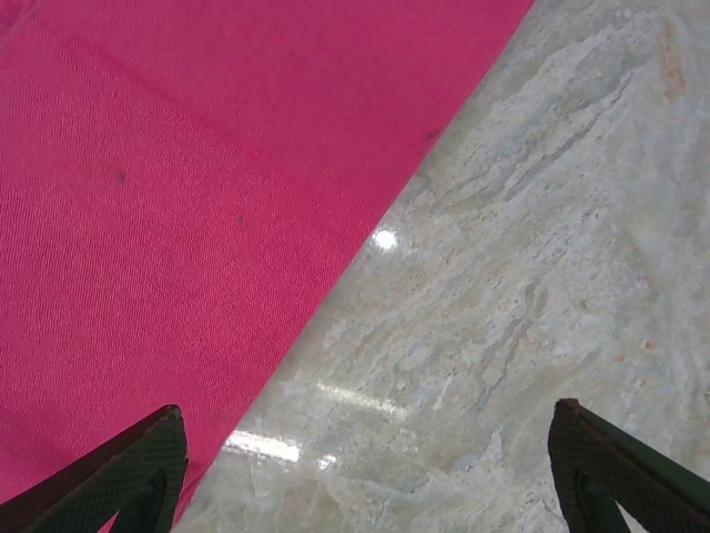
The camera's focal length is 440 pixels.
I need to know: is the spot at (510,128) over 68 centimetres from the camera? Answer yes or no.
No.
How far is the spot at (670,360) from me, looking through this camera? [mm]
Somewhere near 320 millimetres.
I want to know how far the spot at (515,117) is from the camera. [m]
About 0.291 metres from the camera.
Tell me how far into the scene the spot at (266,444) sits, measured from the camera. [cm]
The camera is 27.1 centimetres from the spot at (266,444).
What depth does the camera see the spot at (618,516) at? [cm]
It's about 7.9 centimetres away.
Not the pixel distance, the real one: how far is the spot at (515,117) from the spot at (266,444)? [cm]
Straight line: 26.7 centimetres.
